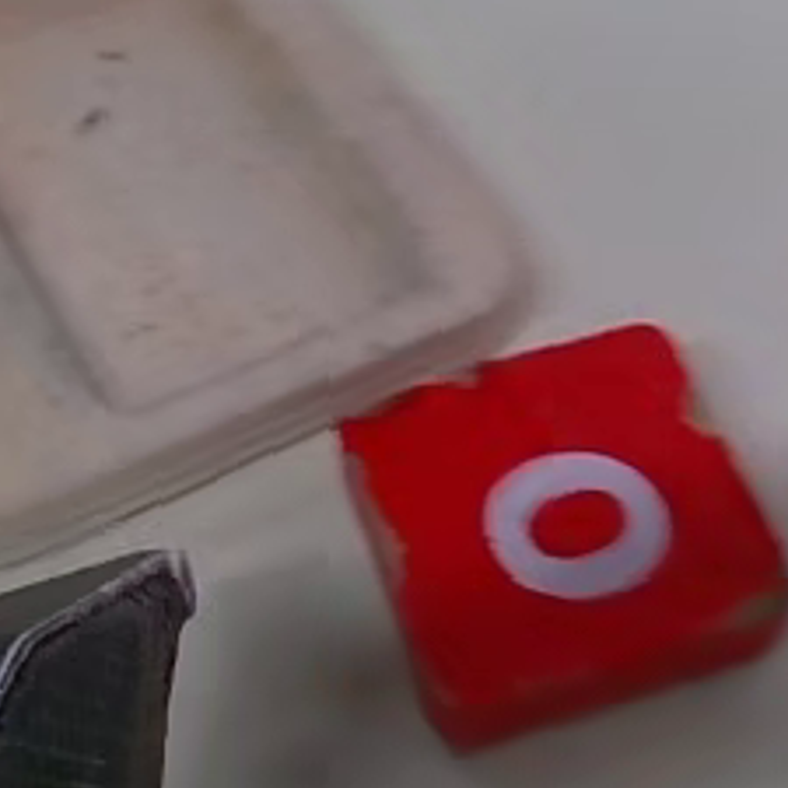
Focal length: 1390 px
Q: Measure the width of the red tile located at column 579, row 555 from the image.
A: Just about 3.0 cm.
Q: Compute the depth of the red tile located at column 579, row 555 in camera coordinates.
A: Depth: 11.1 cm.
